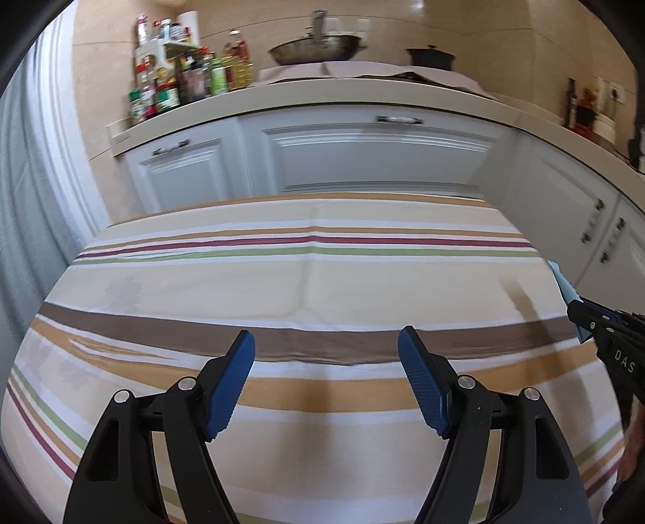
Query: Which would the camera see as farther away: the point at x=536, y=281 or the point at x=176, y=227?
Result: The point at x=176, y=227
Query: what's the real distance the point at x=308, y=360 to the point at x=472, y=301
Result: 15.1 centimeters
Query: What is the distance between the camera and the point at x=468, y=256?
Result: 24.0 centimeters
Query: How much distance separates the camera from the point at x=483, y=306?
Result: 18.8 centimeters
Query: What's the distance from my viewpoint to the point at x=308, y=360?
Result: 16.5 centimeters
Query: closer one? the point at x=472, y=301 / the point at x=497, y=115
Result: The point at x=472, y=301
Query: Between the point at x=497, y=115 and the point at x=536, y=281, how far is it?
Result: 57.5 centimeters
